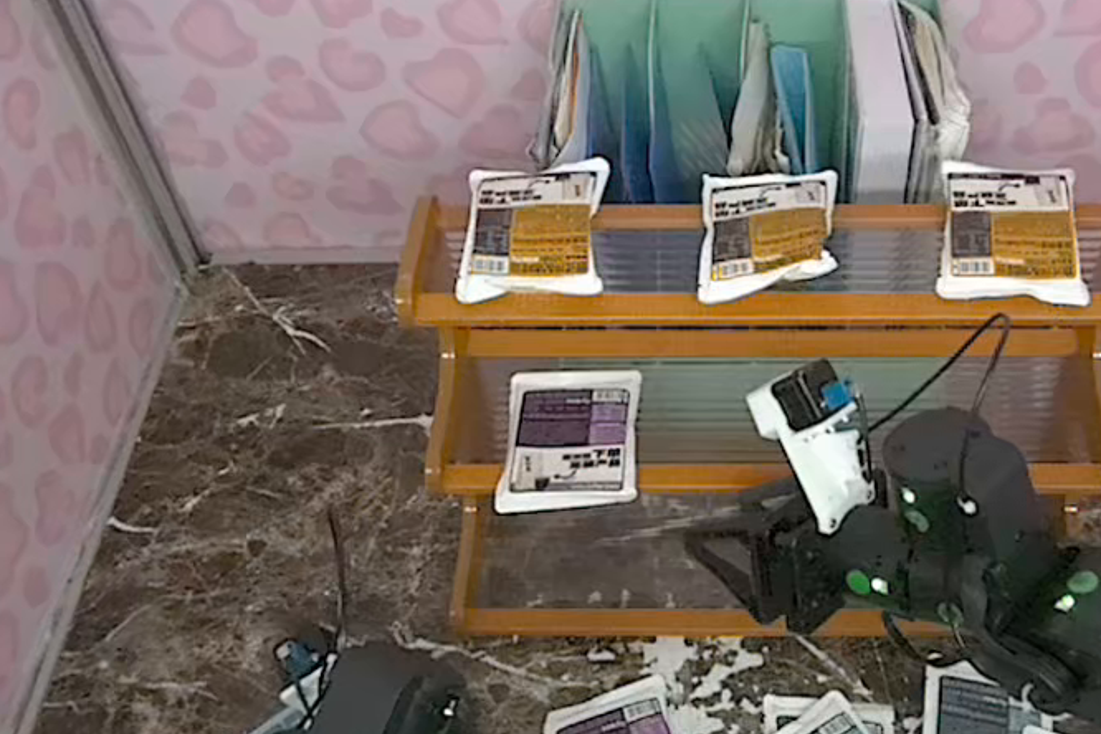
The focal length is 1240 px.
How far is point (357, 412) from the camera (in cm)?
112.3
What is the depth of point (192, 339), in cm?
118.4
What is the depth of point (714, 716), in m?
0.93
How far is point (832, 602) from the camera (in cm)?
72.8
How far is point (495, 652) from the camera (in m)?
0.96
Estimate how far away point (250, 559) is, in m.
1.02
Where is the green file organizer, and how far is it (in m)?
(865, 88), 0.976 m
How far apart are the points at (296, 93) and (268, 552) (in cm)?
41.9
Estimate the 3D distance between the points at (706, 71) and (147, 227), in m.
0.57
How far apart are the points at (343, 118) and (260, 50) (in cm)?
9.3
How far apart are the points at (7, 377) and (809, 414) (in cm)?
69.1
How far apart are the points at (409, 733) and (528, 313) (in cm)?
28.6
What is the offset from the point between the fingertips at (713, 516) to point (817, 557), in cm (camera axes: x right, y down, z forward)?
6.0, 1.3, -8.5
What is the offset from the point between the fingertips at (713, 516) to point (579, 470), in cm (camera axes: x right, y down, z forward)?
-9.4, -2.2, 7.8
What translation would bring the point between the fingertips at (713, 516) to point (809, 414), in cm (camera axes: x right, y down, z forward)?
5.4, -7.0, -9.7
